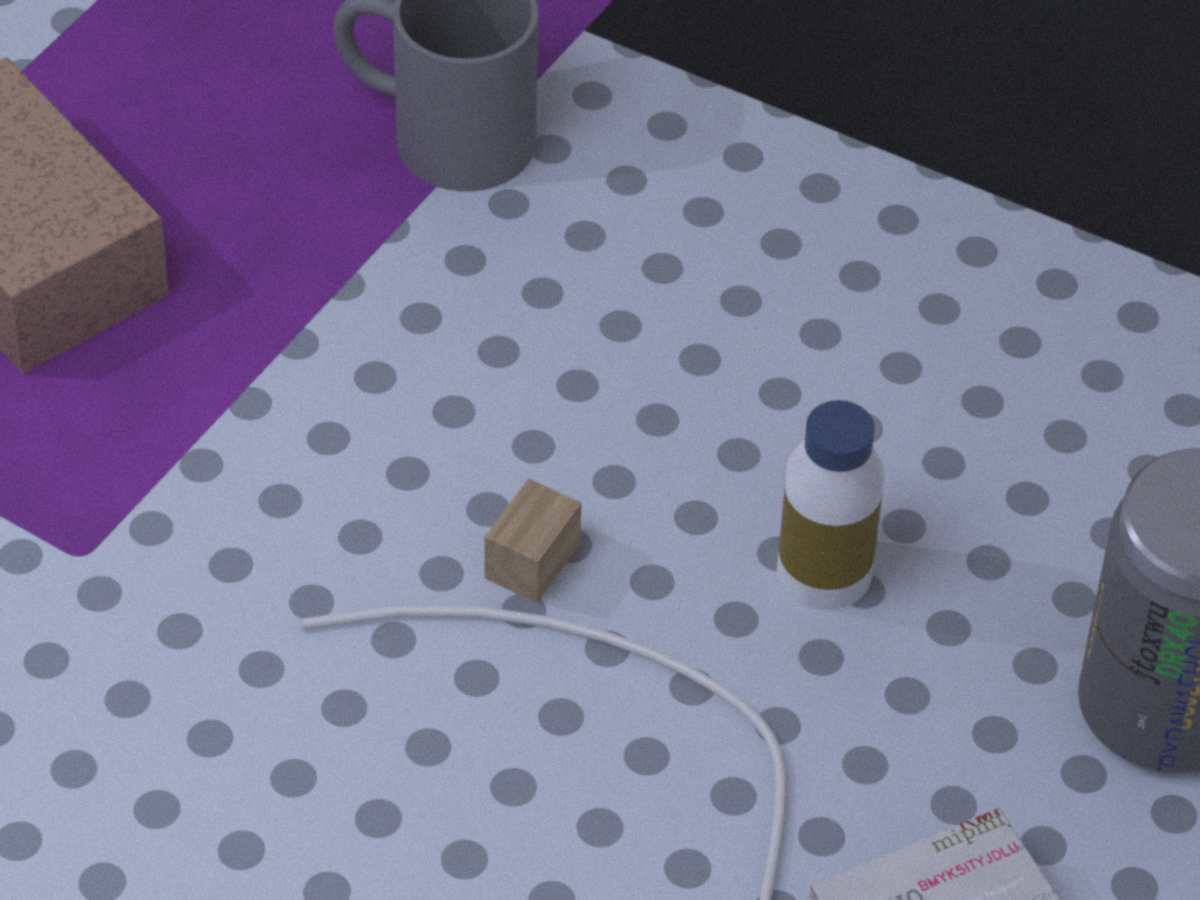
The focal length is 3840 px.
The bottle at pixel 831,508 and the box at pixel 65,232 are 1.3 feet apart.
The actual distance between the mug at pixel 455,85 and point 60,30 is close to 0.8 feet.
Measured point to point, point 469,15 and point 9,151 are 0.8 feet apart.
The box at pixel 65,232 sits 5.9 feet from the camera.
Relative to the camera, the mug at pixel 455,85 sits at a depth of 6.0 feet.
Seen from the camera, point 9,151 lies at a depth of 6.0 feet.
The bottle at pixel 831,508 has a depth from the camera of 5.5 feet.
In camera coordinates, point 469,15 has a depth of 6.2 feet.
